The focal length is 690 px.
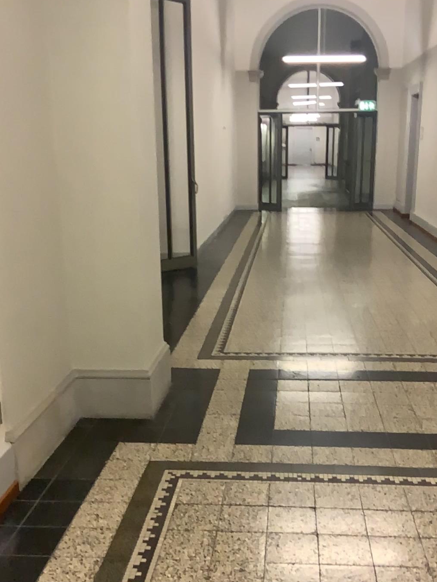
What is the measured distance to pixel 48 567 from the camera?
2.51m

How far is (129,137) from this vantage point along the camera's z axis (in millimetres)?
3588

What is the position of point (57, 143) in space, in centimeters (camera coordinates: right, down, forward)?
(-83, -76, 364)

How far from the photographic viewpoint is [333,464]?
3274 mm

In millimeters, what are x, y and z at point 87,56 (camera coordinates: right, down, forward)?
(-662, -1185, 3540)

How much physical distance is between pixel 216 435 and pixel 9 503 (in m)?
1.13

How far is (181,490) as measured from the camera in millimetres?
3056

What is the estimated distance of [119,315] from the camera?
3.82 m

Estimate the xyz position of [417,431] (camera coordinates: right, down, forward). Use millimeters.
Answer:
(1065, 756, 3610)

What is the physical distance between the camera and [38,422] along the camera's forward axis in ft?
11.0

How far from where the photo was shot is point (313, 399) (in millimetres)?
4100

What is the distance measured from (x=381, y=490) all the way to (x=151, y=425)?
135 cm

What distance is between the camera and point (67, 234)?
3.75m

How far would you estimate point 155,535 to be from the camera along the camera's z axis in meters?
2.70

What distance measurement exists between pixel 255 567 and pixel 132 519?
0.60m
